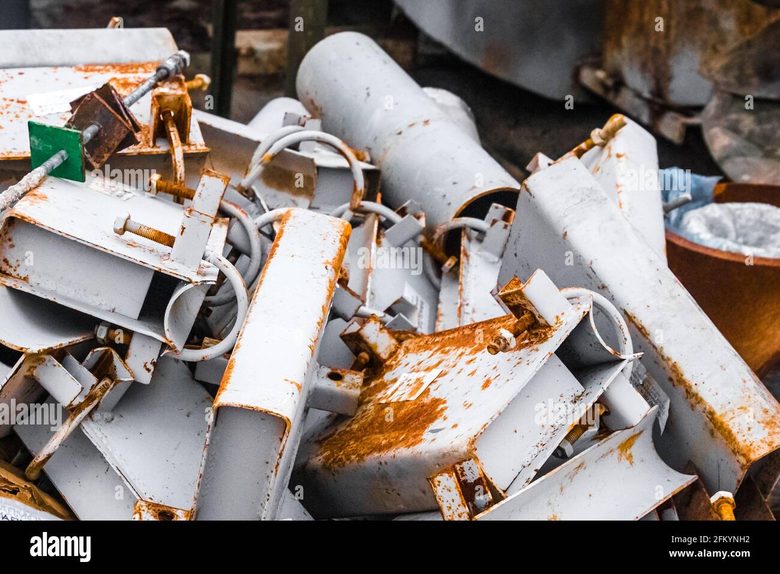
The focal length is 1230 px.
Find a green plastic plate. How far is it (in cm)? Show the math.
Pixel: (53, 145)
Edges: (27, 124), (84, 177)
Apparent size = sqrt((84 - 27)**2 + (177 - 124)**2) = 78 px
True size ~ 8.7 cm
Distance = focal length * true size / apparent size = 1230 * 8.7 / 78 = 137.2 cm
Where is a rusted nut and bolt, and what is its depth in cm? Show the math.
Pixel: (68, 427)
Edges: (26, 477), (111, 377)
Apparent size = sqrt((111 - 26)**2 + (477 - 377)**2) = 131 px
True size ~ 13.9 cm
Distance = focal length * true size / apparent size = 1230 * 13.9 / 131 = 130.5 cm
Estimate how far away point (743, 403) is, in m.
1.30
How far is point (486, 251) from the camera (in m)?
1.78
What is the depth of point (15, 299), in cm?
133.3
